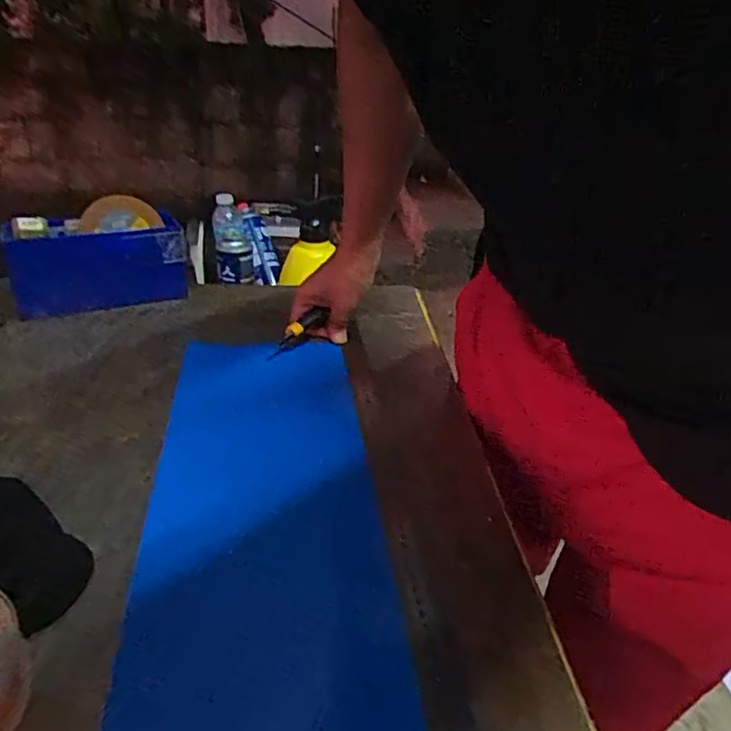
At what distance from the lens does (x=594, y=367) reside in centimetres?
46.3

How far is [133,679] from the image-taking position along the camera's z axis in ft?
1.18

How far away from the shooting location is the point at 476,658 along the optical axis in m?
0.37

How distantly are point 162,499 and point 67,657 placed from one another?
0.459ft

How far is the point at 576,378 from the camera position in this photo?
0.49 m

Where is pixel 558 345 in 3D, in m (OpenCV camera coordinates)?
(0.163, -0.017, 0.500)

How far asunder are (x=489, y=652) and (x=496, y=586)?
0.170 ft

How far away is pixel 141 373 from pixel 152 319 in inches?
4.89

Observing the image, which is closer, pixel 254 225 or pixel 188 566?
pixel 188 566

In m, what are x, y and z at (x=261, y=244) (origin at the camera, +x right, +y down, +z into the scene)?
(-0.215, -0.250, 1.231)

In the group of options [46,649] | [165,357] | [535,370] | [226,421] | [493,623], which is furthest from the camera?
[165,357]

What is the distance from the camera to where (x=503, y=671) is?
36.7 centimetres

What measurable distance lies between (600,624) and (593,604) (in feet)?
0.06

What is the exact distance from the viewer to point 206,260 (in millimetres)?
1238

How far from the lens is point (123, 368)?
2.067 ft

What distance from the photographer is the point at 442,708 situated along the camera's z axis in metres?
0.34

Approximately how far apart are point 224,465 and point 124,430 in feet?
0.34

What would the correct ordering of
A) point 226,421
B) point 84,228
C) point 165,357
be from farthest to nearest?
point 84,228 > point 165,357 > point 226,421

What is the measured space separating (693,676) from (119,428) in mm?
539

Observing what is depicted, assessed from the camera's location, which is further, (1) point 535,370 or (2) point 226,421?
(2) point 226,421

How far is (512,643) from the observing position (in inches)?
15.15

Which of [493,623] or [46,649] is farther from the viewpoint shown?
[493,623]

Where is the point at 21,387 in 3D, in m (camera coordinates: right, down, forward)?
(-0.374, 0.024, 0.646)
